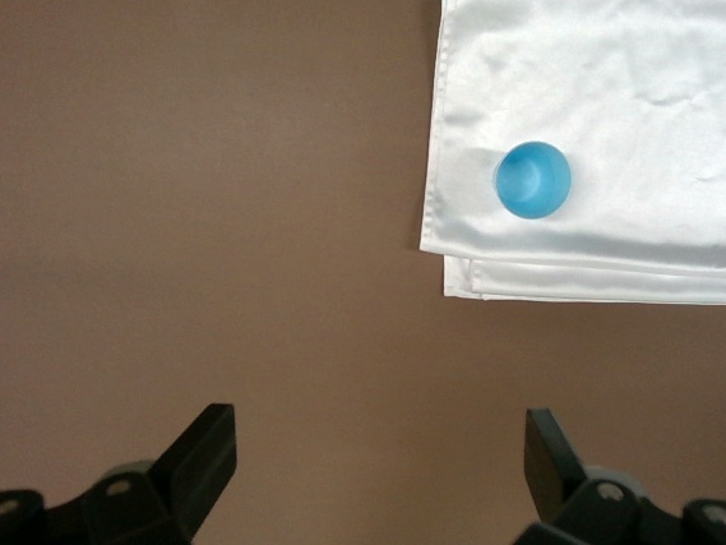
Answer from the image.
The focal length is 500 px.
Prompt: gripper to the blue cup: go left or go right?
Response: Right.

Prompt: Looking at the wrist camera feed, what's the up/down separation between the blue cup and the gripper's pointing line (millimetres)?
Response: Up: 99 mm.

